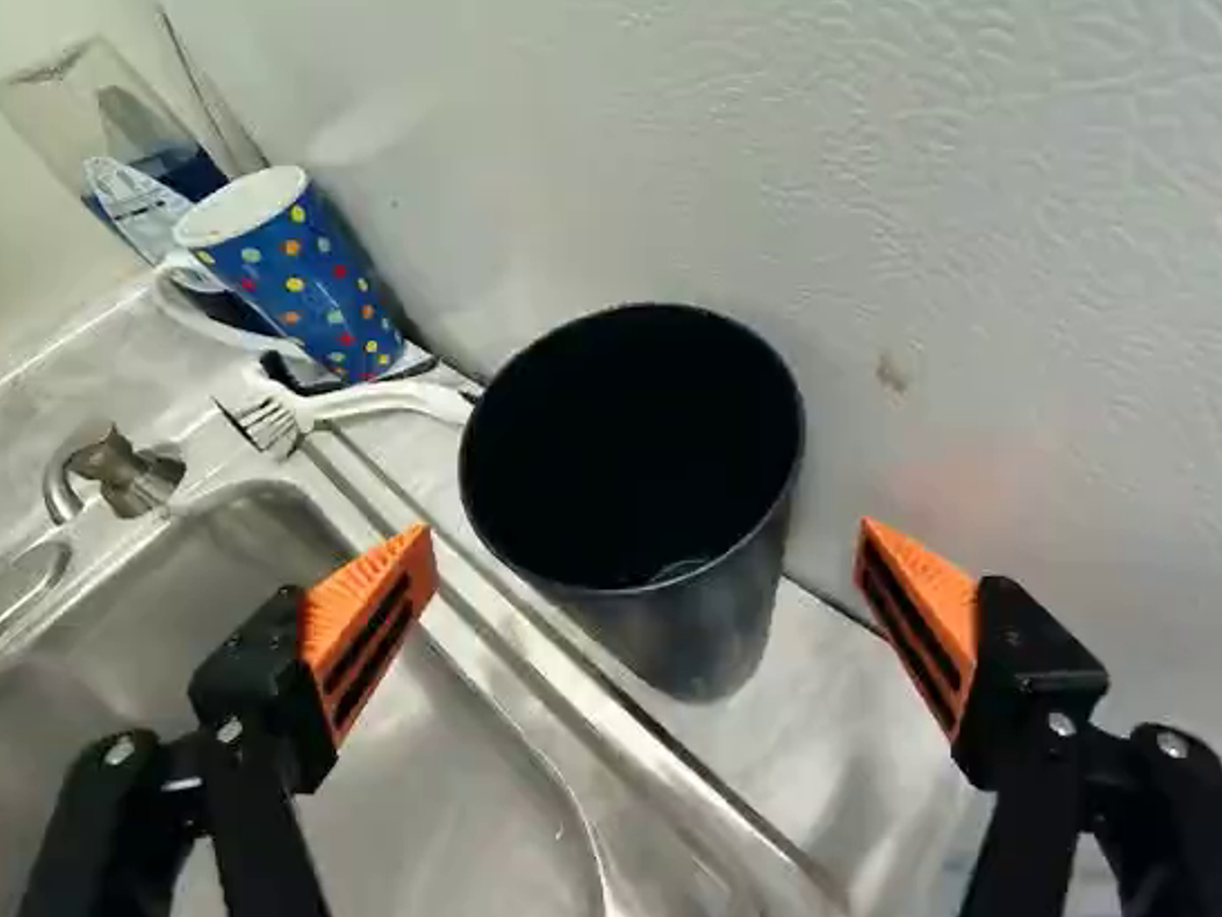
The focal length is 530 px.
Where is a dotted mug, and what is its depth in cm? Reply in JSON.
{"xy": [263, 232], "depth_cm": 32.0}
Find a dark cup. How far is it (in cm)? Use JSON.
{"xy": [631, 451], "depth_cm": 19.6}
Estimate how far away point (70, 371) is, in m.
0.40
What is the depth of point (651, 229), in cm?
16.1
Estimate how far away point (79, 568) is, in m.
0.36
